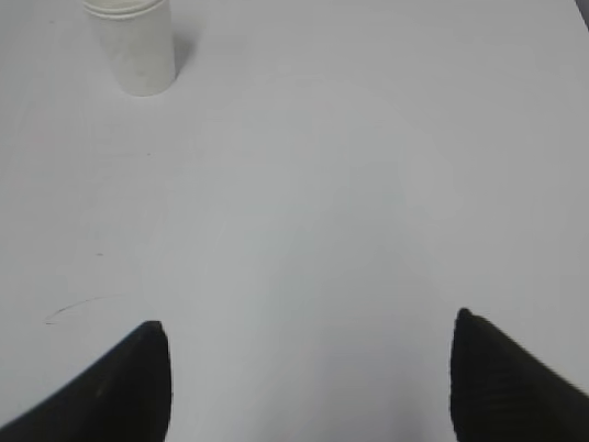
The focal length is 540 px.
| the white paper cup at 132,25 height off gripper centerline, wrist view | 1.9 inches up |
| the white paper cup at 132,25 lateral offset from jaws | 5.2 inches left |
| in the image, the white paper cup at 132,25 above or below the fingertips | above |
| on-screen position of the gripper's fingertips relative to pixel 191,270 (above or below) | below |
